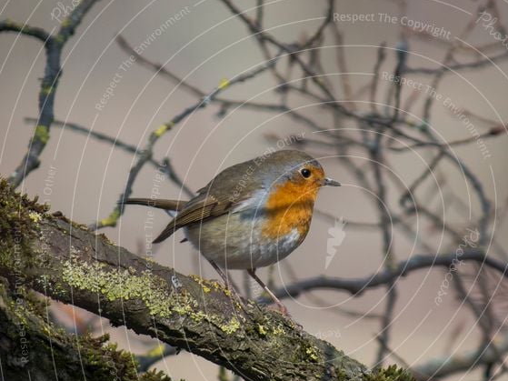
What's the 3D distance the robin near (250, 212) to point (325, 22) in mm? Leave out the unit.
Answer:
126
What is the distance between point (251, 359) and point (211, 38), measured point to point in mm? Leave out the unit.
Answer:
202
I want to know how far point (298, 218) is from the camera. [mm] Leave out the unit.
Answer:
767
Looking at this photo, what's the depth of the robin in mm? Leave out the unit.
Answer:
759
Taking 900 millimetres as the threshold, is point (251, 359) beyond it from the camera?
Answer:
Nope
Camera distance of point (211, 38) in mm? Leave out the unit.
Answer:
711
